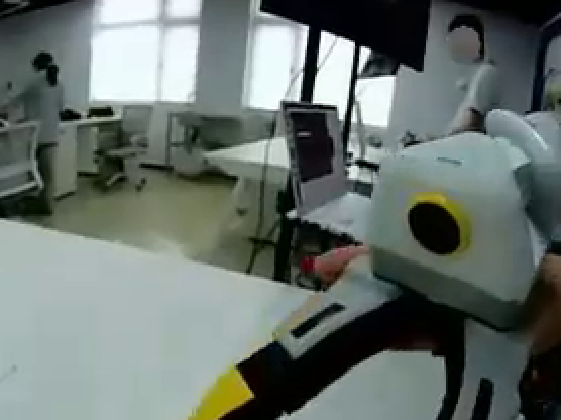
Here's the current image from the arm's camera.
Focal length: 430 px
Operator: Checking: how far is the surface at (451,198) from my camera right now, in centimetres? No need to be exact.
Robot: ~14 cm
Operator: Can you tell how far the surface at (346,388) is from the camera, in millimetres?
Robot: ~539 mm
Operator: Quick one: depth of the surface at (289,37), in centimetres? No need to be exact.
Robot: ~474 cm
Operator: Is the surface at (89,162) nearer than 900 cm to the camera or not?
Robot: yes
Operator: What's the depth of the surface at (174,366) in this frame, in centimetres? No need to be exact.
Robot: ~54 cm
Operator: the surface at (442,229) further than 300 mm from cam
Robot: no
